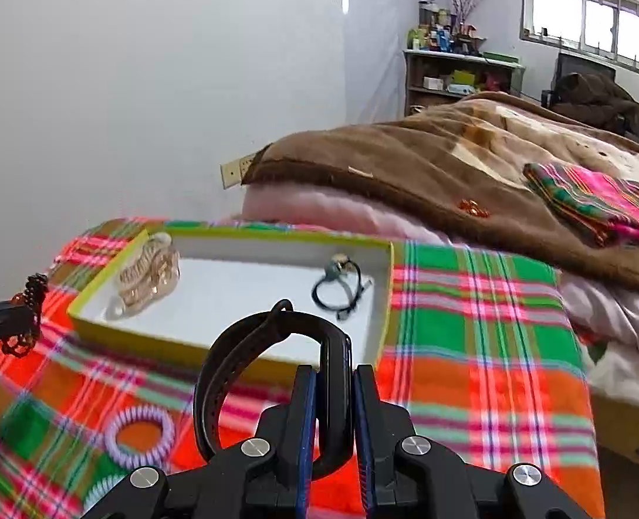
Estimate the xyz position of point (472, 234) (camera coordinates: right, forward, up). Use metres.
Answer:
(0.207, 0.461, 0.036)

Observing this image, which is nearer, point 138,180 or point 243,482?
point 243,482

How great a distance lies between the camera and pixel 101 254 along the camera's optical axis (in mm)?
405

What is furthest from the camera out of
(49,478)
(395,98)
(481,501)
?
(395,98)

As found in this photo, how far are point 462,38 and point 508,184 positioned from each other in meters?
1.864

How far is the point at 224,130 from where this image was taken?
3.994 ft

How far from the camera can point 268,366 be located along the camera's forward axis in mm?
231

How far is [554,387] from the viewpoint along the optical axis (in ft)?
0.714

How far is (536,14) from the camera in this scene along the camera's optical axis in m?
1.719

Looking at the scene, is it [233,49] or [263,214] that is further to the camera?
[233,49]

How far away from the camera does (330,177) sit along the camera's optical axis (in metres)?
0.531

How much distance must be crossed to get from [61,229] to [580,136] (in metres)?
1.839

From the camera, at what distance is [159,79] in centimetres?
93.9

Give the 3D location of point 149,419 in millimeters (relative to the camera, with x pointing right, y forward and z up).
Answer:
(-121, 217, -110)

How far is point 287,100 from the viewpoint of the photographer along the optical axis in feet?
4.628

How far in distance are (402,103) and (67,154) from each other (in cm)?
201.5

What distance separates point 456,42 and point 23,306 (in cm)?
247.6

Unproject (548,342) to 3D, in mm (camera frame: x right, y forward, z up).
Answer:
(194, 257, -67)

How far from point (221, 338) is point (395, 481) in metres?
0.084

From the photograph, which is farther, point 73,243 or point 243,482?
point 73,243

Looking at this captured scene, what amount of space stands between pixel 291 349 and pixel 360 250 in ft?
0.393

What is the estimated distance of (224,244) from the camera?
0.375m

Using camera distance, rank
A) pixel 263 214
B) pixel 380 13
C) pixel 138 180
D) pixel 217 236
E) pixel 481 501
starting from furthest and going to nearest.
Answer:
pixel 380 13, pixel 138 180, pixel 263 214, pixel 217 236, pixel 481 501
